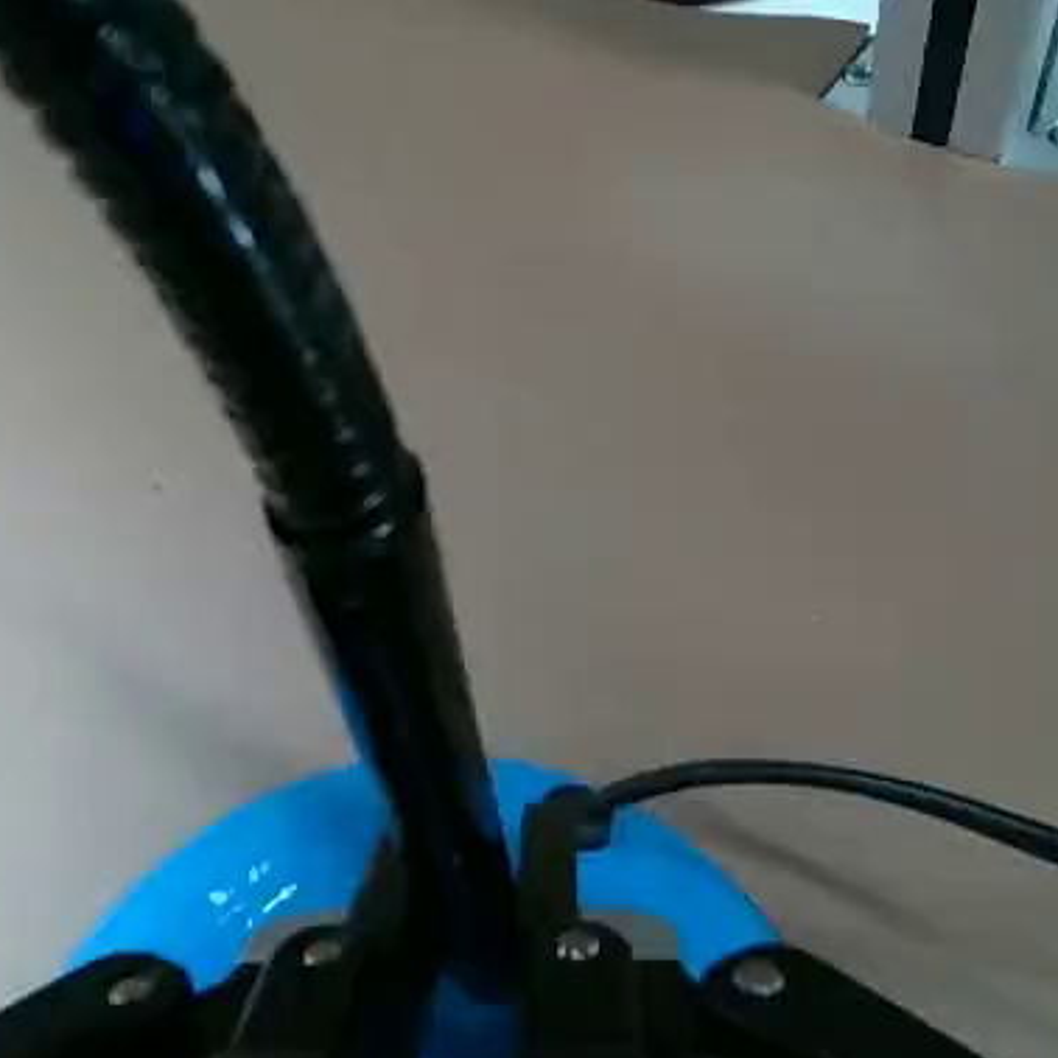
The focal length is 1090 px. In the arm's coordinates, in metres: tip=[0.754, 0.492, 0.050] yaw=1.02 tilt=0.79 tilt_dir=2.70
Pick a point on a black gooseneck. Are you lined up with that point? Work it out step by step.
Black gooseneck: at (222, 298)
Where the gripper would land if lowered straight down: (487, 851)
Error right in the image ≈ 0.003 m
Error up in the image ≈ -0.007 m (as if seen from straight overhead; perspective puts the point's pixel above the landing spot)
Image right, in the arm's axes = (cos(yaw), sin(yaw)) = (cos(1.02), sin(1.02)) = (0.523, 0.852)
Image up, in the arm's axes = (-sin(yaw), cos(yaw)) = (-0.852, 0.523)
Move = error right × image right + error up × image up = 0.003 × (0.523, 0.852) + (-0.007) × (-0.852, 0.523) = (0.008, -0.001) m
New position = tip + move = (0.754, 0.492) + (0.008, -0.001) = (0.762, 0.491) m
Length of the move = √(0.008² + (-0.001)²) = 0.008 m
Lined up (within 0.02 m)? 0.008 < 0.02, so yes
